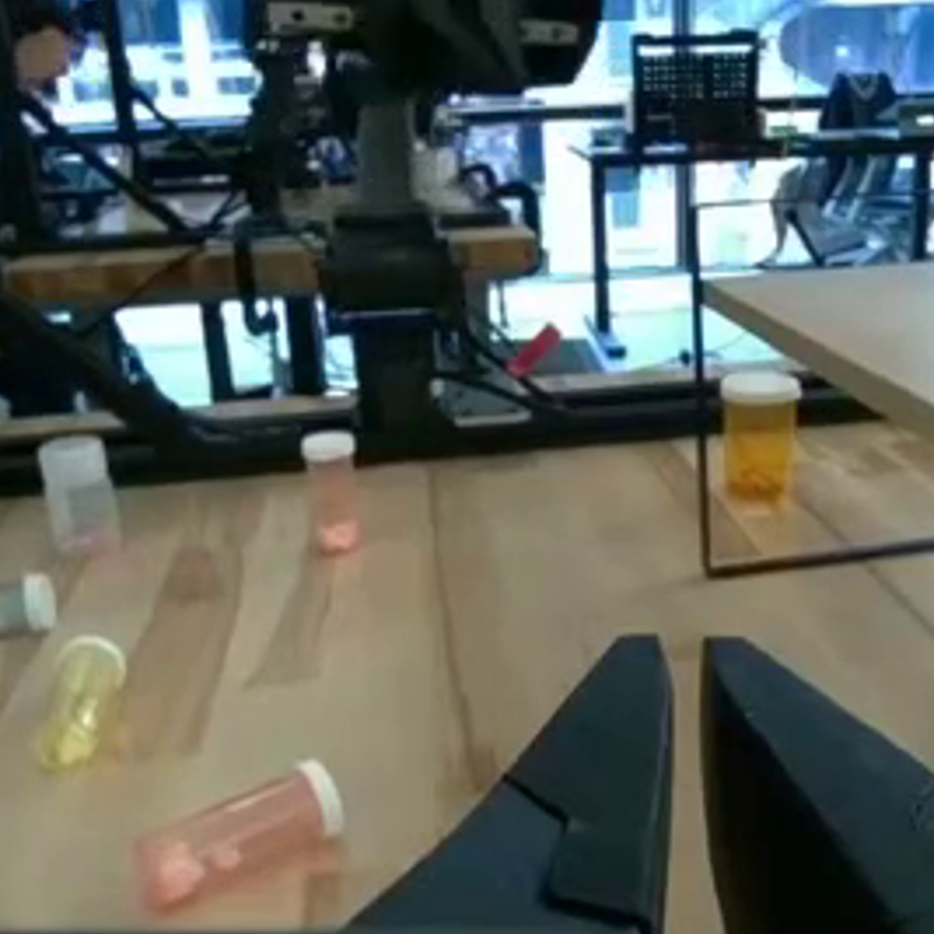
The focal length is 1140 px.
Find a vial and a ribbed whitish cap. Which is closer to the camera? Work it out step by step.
Vial: at (278, 820), depth: about 36.6 cm
Ribbed whitish cap: at (753, 386), depth: about 64.6 cm
Depths: 36.6 < 64.6
Closer: vial
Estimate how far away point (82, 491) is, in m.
0.596
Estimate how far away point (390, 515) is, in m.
0.651
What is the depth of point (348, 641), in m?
0.510
